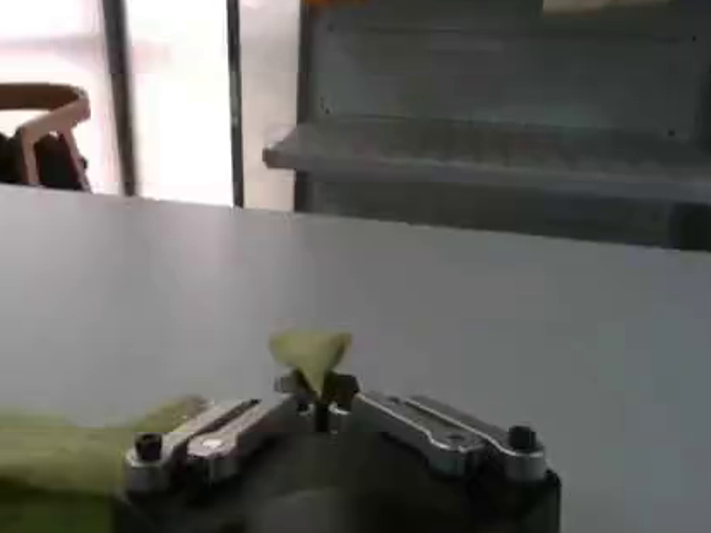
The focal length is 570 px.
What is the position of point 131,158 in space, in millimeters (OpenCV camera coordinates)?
(-766, -367, 1869)

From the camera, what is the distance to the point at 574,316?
418mm

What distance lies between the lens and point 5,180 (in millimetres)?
1503

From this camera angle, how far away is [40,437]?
255 millimetres

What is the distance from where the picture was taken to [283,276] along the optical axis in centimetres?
45.5

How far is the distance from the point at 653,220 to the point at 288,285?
1.209m

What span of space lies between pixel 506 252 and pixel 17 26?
1985 millimetres

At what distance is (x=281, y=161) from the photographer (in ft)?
3.723

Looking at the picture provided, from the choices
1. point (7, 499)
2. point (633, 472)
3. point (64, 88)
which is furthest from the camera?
point (64, 88)

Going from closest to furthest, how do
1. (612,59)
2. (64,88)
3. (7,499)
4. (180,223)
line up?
1. (7,499)
2. (180,223)
3. (612,59)
4. (64,88)

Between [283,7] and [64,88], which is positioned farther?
[64,88]

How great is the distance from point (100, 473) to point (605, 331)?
1.073 feet

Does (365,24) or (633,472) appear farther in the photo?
(365,24)

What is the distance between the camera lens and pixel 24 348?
338 millimetres

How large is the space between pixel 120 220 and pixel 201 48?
4.281ft

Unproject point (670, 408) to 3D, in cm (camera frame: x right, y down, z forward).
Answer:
(17.1, 7.8, 32.6)

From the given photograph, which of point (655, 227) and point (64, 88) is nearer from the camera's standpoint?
point (655, 227)

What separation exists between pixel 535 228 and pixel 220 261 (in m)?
1.122

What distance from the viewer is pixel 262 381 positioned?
0.324 meters

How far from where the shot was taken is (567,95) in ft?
4.406

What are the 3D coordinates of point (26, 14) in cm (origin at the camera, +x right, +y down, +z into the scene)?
(-110.2, -84.3, 179.1)

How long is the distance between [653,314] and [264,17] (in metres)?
1.457

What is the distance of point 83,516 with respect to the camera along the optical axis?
0.742 ft
